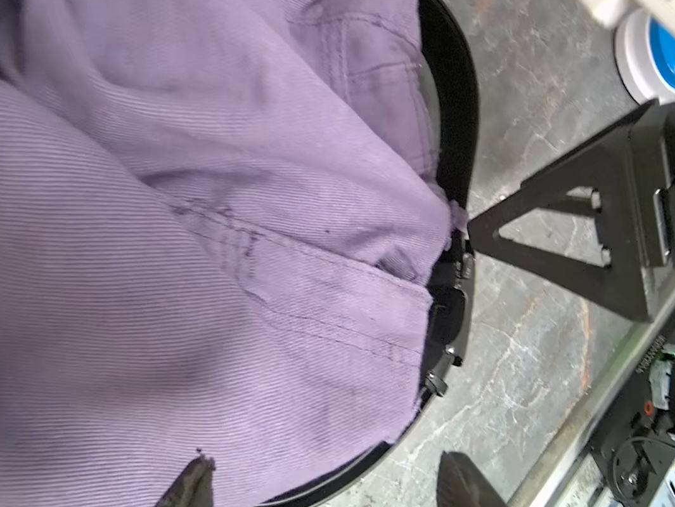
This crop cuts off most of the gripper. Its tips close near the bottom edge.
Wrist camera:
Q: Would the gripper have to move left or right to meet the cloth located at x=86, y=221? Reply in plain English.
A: Relative to the end effector, the cloth located at x=86, y=221 falls on the left.
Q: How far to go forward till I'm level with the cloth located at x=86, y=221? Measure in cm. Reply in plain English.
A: The remaining forward travel before the fingers are even with the cloth located at x=86, y=221 is 6.9 centimeters.
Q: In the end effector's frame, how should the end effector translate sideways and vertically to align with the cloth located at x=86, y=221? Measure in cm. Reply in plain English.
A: The in-plane displacement from the gripper axis to the cloth located at x=86, y=221 amounts to 8.2 centimeters left and 3.0 centimeters up.
